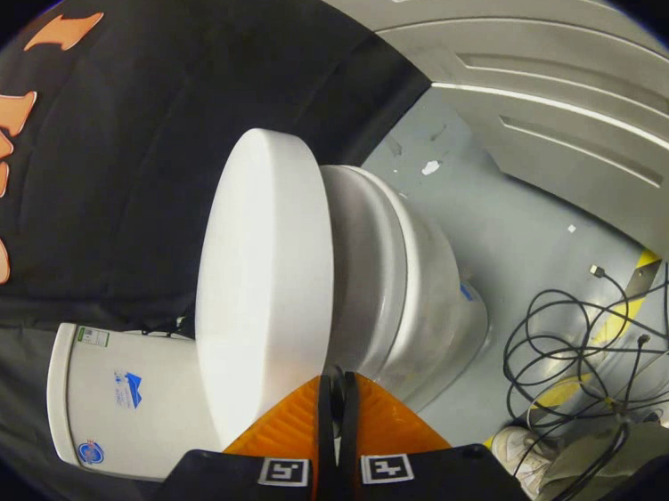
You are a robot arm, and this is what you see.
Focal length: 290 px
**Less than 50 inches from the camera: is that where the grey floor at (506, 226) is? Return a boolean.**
true

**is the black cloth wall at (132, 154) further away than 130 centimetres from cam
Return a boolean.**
false

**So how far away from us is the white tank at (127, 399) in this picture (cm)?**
It's 34.2 centimetres away.

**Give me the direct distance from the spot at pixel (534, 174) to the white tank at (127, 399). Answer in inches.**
I get 33.5 inches.

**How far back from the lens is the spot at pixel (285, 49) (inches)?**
It's 25.0 inches away.

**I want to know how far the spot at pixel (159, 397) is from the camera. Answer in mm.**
Somewhere near 390 millimetres.

